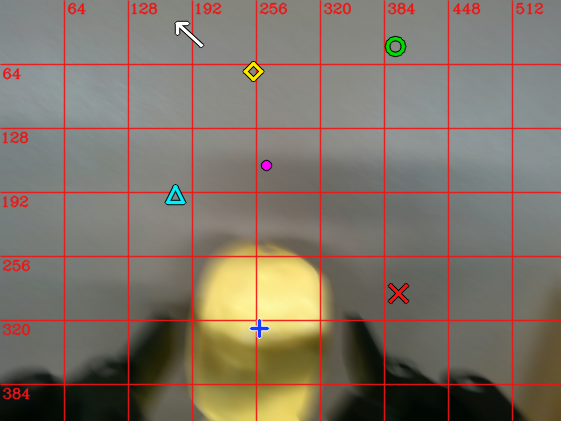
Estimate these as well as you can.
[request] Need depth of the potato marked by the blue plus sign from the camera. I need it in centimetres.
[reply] 12.5 centimeters
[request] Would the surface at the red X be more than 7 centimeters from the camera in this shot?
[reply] yes
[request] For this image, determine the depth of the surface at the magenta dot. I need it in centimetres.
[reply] 15.5 centimeters
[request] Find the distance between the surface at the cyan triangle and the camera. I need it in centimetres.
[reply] 15.5 centimeters
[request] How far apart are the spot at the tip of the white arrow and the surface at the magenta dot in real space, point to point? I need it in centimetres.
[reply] 7.0 centimeters
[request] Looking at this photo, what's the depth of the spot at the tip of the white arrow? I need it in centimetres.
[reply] 14.2 centimeters
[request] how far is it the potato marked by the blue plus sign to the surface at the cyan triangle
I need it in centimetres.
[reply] 7.2 centimeters
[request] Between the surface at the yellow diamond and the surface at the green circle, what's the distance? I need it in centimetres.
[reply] 6.5 centimeters
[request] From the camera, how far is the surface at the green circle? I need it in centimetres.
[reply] 15.1 centimeters
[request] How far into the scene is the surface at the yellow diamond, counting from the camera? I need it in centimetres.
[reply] 14.8 centimeters
